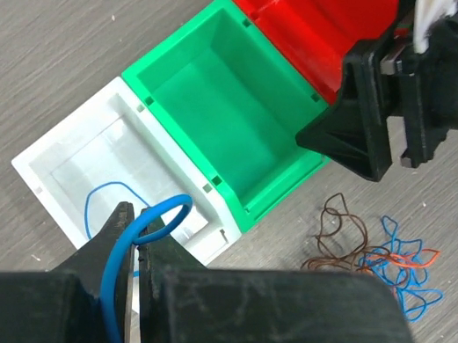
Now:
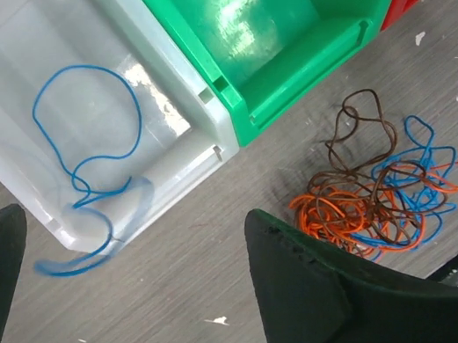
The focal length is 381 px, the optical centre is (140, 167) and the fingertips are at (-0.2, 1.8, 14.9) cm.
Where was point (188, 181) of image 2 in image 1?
[203, 259]
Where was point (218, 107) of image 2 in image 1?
[216, 196]
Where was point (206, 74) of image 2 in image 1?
[207, 174]
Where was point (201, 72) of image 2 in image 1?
[204, 173]
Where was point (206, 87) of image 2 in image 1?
[207, 183]
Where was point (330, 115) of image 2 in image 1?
[317, 215]
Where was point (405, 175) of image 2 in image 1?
[375, 255]
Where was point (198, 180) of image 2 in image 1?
[209, 259]
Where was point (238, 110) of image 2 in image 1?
[231, 198]
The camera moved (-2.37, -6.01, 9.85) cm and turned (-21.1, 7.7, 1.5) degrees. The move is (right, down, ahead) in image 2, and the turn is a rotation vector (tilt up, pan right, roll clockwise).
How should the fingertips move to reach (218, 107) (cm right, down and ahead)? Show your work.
In image 1: (216, 196)
Lens distortion: small
With the camera's turn undone = (216, 196) rotated by (21.1, -7.7, -1.5) degrees = (164, 52)
Disparity in y = 52 - 107 = -55 px
Pixels from centre = 52 - 167 = -115 px
Depth = (focal length × move down - pixels from centre × move ahead) / disparity = (381 × (-6.01) - (-115) × 9.85) / (-55) = (-2289.81 - (-1132.75)) / (-55) = -1157.06 / (-55) = 21.0 cm
Right of the camera = (x - centre x) × depth / focal length = (218 - 140) × 21.0 / 381 = 4.3 cm
Down from the camera = (y - centre y) × depth / focal length = (107 - 167) × 21.0 / 381 = -3.3 cm
From the fingertips = (right, down, depth) - fingertips = (4.3, -3.3, 21.0) - (-0.2, 1.8, 14.9) = (4.5, -5.1, 6.1) cm
Between the fingers? no
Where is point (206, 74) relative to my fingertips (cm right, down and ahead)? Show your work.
In image 1: (207, 174)
Lens distortion: small
With the camera's turn undone = (207, 174) rotated by (21.1, -7.7, -1.5) degrees = (155, 28)
Disparity in x = 155 - 206 = -51 px
Pixels from centre = 155 - 140 = 15 px
Depth = (focal length × move right - pixels from centre × move ahead) / disparity = (381 × (-2.37) - 15 × 9.85) / (-51) = (-902.97 - 147.75) / (-51) = -1050.72 / (-51) = 20.6 cm
Right of the camera = (x - centre x) × depth / focal length = (206 - 140) × 20.6 / 381 = 3.6 cm
Down from the camera = (y - centre y) × depth / focal length = (74 - 167) × 20.6 / 381 = -5.0 cm
From the fingertips = (right, down, depth) - fingertips = (3.6, -5.0, 20.6) - (-0.2, 1.8, 14.9) = (3.8, -6.8, 5.7) cm
Between the fingers? no
